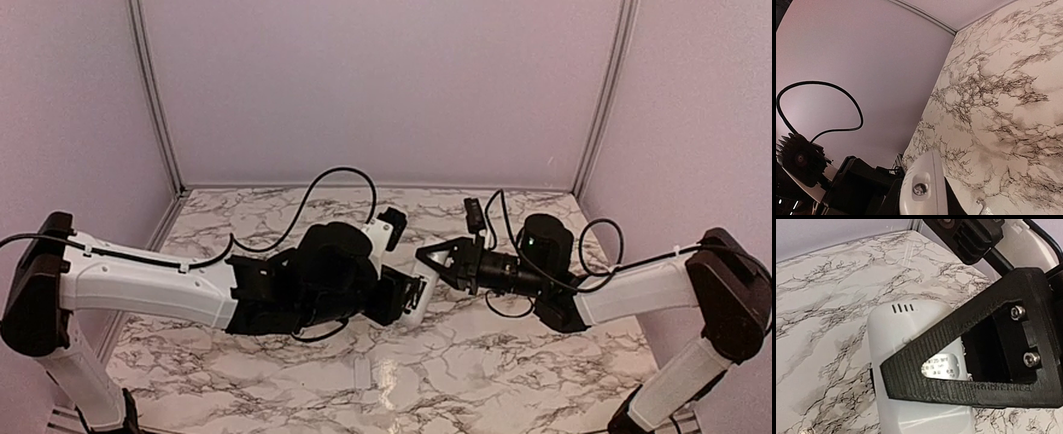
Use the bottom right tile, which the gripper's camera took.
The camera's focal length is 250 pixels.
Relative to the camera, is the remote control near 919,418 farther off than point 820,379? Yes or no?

no

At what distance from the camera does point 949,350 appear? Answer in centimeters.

Maybe 10.9 centimeters.

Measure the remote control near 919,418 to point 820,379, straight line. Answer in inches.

Around 9.9 inches.

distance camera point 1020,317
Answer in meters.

0.101 meters or so.

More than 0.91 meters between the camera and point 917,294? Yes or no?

no

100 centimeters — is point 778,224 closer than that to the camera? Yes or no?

yes

